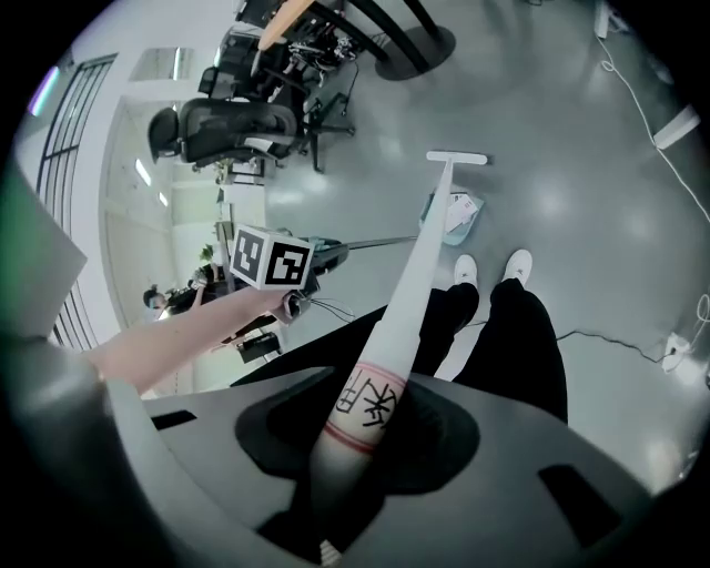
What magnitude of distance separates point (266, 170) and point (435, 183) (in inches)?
104.02

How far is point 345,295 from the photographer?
4.602 ft

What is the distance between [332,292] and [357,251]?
0.50m

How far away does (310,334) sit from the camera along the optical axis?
2051 mm

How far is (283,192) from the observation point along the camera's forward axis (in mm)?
1870

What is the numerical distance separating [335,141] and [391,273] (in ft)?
3.92

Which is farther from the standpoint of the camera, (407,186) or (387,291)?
(387,291)

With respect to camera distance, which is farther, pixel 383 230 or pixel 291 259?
pixel 383 230

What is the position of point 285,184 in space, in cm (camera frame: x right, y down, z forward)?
(-88.6, -123.3, 180.5)

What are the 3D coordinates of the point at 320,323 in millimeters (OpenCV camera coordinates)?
(-413, 435, 1807)

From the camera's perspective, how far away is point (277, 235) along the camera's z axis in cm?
17.5

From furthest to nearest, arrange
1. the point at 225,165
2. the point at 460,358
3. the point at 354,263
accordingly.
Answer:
the point at 225,165 → the point at 354,263 → the point at 460,358

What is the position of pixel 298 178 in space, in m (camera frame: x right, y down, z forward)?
(-0.629, -1.147, 1.579)

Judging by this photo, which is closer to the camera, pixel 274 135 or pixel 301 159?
pixel 274 135

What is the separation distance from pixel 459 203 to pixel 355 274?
0.84 meters

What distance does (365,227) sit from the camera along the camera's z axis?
112.3 centimetres

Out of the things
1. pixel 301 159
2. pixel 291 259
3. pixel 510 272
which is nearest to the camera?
pixel 291 259

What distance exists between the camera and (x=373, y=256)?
1126mm

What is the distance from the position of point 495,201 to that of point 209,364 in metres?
5.51

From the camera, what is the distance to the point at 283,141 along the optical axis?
80.9cm

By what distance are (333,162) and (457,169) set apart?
0.99m

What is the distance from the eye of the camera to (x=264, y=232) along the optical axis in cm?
17.0

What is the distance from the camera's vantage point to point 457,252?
0.75m
